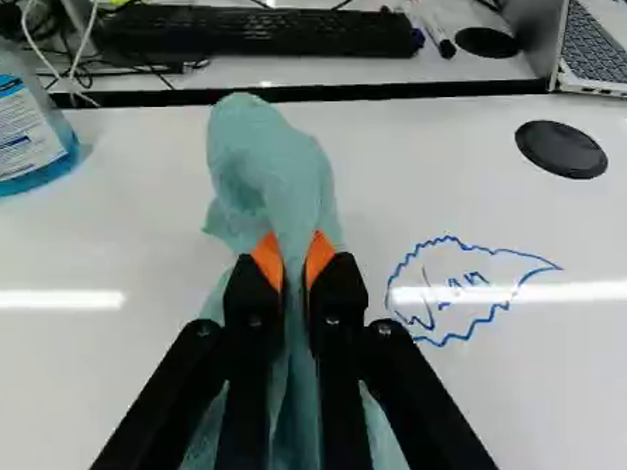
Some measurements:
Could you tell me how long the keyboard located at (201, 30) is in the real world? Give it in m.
0.442 meters.
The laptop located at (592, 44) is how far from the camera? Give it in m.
0.468 meters.
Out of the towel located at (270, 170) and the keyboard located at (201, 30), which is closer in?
The towel.
